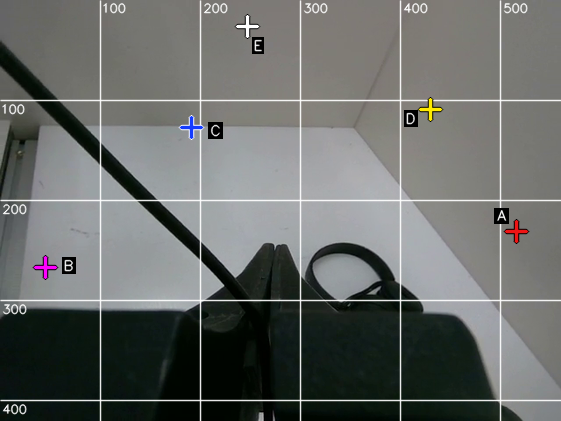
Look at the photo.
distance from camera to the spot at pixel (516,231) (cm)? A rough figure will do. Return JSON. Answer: {"answer_cm": 55}
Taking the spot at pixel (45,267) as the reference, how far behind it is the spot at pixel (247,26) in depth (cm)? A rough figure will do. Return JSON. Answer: {"answer_cm": 18}
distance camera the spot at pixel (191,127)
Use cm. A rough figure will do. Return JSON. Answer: {"answer_cm": 73}
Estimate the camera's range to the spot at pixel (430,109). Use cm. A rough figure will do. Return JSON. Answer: {"answer_cm": 68}
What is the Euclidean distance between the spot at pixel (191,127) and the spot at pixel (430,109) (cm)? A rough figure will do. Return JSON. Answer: {"answer_cm": 49}
